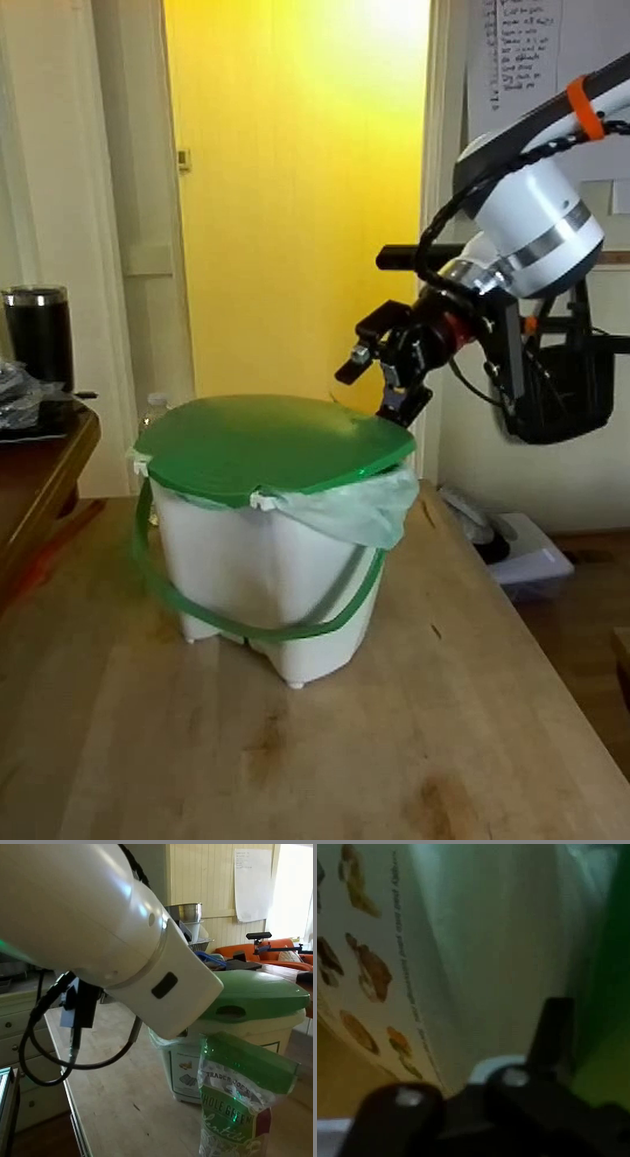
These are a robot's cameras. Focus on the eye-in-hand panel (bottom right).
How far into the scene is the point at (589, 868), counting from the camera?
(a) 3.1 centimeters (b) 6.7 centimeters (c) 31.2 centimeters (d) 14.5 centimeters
d
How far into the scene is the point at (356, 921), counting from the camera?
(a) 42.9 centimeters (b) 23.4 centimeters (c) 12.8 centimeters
b
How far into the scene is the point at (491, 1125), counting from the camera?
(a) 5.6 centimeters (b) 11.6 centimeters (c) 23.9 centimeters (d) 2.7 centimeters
b
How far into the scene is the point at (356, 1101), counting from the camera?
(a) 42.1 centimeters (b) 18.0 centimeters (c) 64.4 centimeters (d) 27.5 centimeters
a
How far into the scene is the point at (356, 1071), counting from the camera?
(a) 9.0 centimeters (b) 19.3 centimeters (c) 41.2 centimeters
c
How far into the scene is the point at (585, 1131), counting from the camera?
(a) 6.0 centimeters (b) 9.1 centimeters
b
